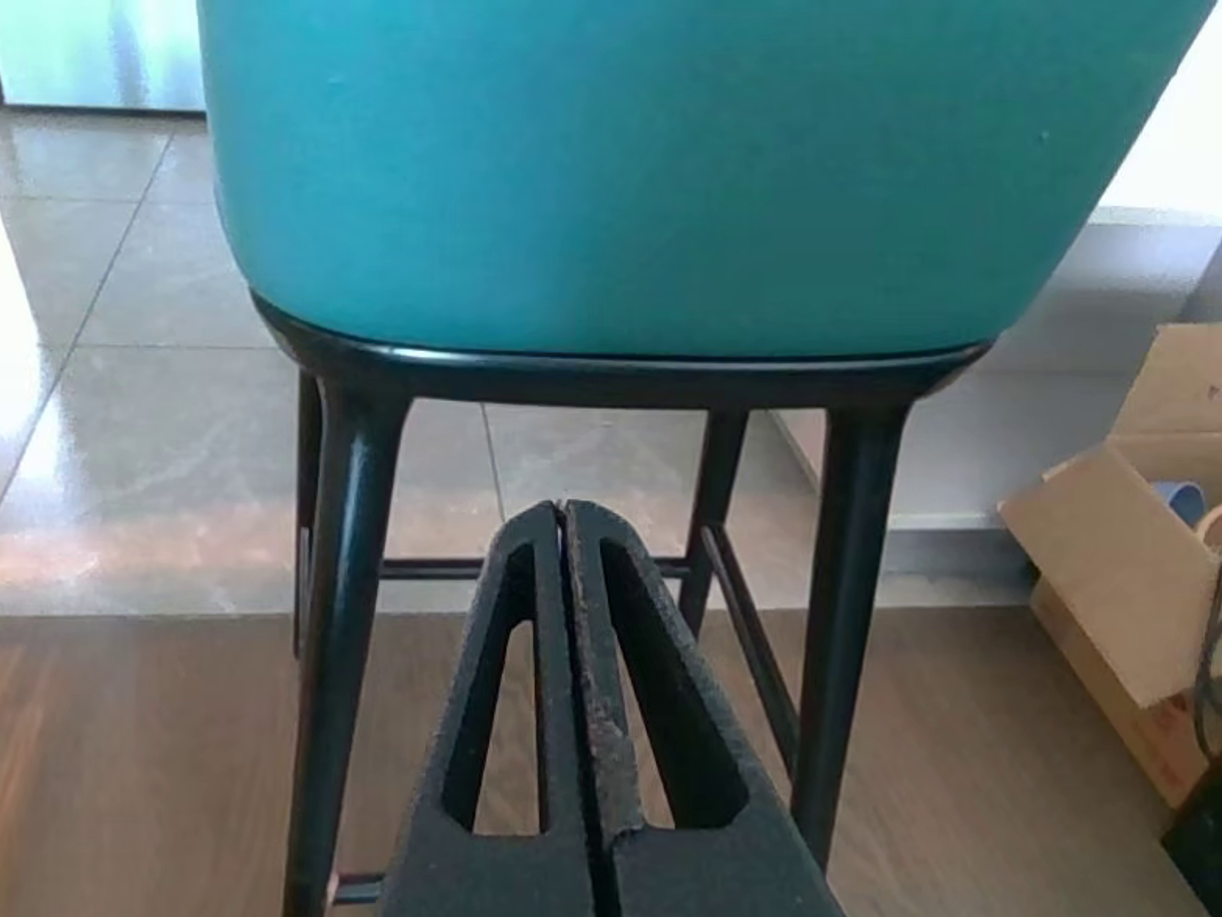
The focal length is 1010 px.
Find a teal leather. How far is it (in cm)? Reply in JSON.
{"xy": [575, 177], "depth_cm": 34.9}
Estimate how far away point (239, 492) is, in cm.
124.8
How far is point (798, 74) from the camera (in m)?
0.324
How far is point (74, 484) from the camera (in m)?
1.235
